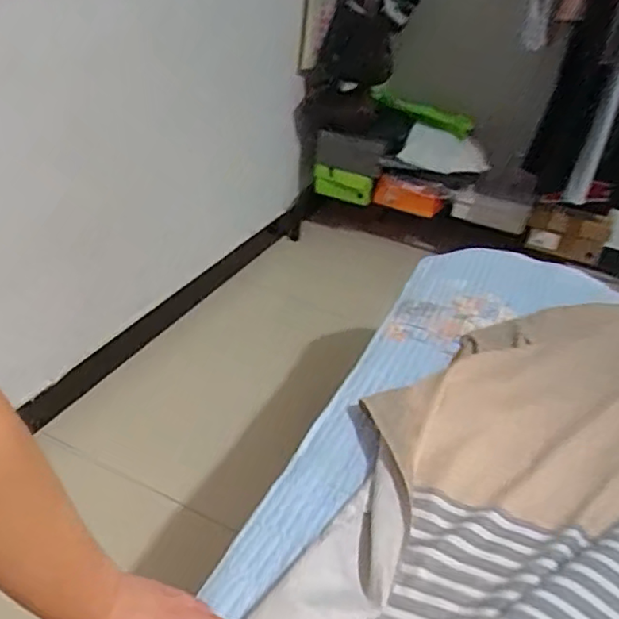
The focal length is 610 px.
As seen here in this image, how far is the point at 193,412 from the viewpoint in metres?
1.747

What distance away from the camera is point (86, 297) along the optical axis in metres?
1.870

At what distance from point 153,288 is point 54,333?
330 millimetres

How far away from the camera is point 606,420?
34.69 inches

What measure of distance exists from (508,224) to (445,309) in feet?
2.537

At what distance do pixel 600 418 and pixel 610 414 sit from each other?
0.073 feet

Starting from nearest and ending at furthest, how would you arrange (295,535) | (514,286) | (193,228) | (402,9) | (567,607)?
(567,607), (295,535), (514,286), (402,9), (193,228)

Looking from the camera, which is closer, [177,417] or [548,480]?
[548,480]

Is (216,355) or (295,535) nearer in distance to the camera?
(295,535)

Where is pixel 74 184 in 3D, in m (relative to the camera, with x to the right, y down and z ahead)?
(-0.677, -0.361, 1.756)

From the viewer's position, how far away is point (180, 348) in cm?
183.9

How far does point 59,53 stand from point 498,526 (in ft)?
4.464

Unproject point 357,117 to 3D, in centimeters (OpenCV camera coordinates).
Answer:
(14.1, -56.3, 178.8)

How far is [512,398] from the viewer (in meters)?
0.869

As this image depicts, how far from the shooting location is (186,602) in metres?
0.528

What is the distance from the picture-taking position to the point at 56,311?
1850mm

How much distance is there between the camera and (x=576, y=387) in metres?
0.923

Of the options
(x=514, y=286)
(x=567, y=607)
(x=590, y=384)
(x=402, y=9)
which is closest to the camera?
(x=567, y=607)

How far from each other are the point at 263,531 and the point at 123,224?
1.353 metres

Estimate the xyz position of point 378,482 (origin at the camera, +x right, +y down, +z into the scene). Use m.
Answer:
(0.084, 0.210, 0.737)

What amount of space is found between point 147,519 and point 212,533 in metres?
0.138

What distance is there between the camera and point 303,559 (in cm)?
65.1
